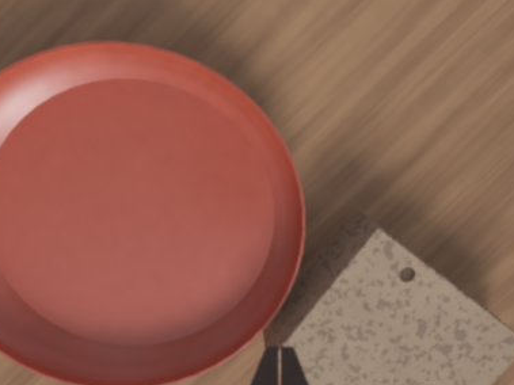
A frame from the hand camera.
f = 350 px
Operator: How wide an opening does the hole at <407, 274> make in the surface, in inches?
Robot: 0.3 inches
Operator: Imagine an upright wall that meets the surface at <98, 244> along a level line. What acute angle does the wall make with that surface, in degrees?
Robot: 90°
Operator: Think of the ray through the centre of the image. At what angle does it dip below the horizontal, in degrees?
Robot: 76°
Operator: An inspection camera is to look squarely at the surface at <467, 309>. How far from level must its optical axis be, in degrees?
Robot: 90°
